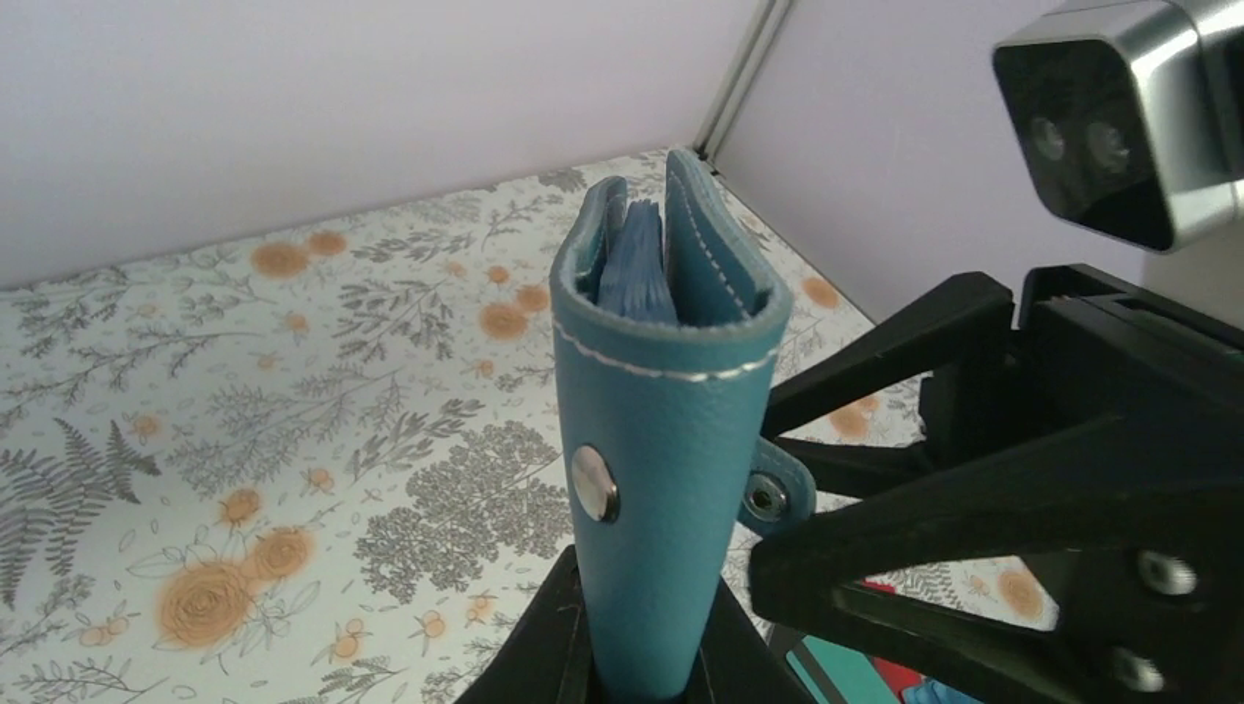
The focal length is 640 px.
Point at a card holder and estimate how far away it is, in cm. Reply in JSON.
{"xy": [662, 382], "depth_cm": 4.7}
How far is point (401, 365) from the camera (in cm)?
47.3
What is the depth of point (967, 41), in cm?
60.7
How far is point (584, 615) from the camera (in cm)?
7.4
